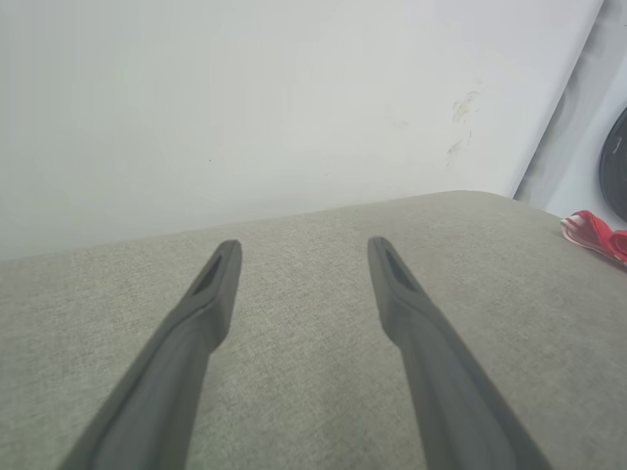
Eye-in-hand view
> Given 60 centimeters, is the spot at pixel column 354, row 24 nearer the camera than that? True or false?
true
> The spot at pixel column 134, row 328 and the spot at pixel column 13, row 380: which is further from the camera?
I'd go with the spot at pixel column 134, row 328.
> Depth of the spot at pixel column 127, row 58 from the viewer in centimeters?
I'd estimate 30.6 centimeters.
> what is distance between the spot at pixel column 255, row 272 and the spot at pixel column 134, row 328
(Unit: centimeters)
Estimated: 7.7 centimeters.
